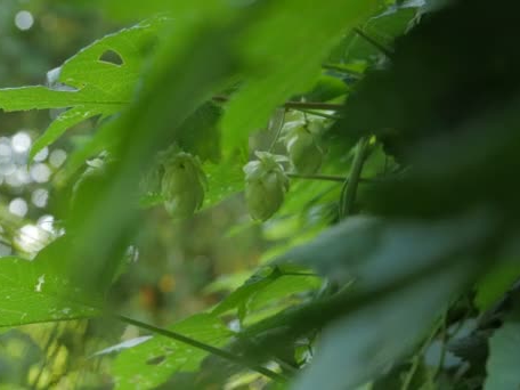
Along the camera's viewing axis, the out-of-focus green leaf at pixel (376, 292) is 479 millimetres out.
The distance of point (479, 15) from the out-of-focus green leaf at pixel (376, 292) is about 110 millimetres.
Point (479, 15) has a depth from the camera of 503 millimetres.
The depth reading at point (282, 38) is 489 millimetres.
